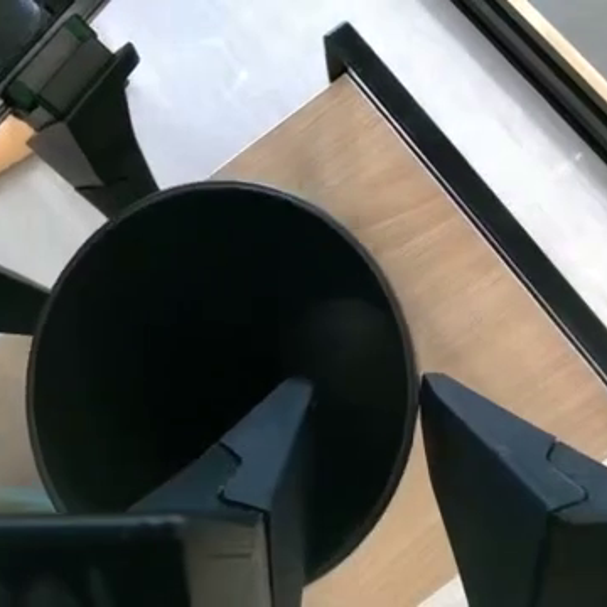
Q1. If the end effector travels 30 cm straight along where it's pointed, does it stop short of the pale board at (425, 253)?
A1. No.

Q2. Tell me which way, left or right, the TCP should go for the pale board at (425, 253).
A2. right

